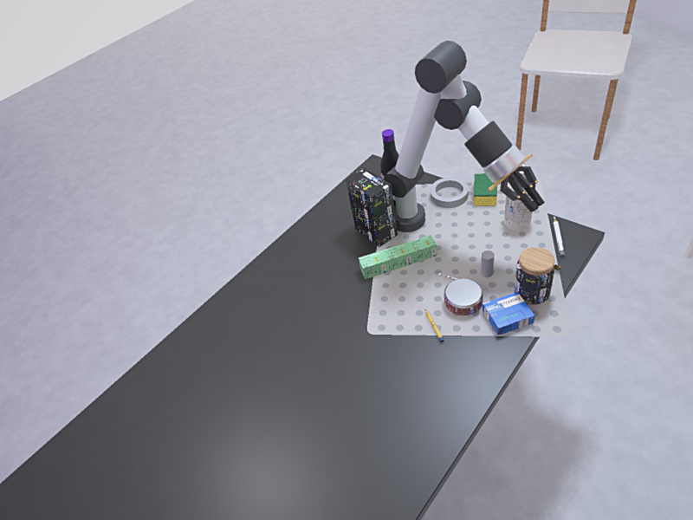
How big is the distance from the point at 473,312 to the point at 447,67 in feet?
1.68

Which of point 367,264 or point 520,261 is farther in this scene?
point 367,264

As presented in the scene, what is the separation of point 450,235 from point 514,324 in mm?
322

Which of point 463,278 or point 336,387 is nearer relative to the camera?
point 336,387

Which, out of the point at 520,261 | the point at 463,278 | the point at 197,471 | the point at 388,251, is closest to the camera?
the point at 197,471

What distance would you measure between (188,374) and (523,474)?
109.6 cm

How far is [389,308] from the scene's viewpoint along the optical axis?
1.19m

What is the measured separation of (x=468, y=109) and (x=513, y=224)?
37.1 centimetres

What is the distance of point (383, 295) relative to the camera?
121.9 cm

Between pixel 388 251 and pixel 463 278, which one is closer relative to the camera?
pixel 463 278

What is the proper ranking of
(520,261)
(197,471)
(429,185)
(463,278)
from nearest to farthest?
(197,471)
(520,261)
(463,278)
(429,185)

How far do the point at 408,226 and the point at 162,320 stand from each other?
1.42m

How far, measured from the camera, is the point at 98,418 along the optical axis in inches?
43.84

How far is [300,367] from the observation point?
112.0cm

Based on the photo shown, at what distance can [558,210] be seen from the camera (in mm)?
2376

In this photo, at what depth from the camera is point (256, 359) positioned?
115.3cm

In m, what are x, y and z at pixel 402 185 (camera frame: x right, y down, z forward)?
(0.134, -0.180, 1.238)

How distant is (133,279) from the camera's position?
2516 mm

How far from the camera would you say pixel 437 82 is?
0.98m

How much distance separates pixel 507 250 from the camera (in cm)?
125.3

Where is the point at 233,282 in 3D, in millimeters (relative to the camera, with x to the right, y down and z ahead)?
(-291, 59, 1329)

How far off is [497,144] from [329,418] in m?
0.64

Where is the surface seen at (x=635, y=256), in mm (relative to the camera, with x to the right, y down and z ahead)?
(1187, -12, 2121)
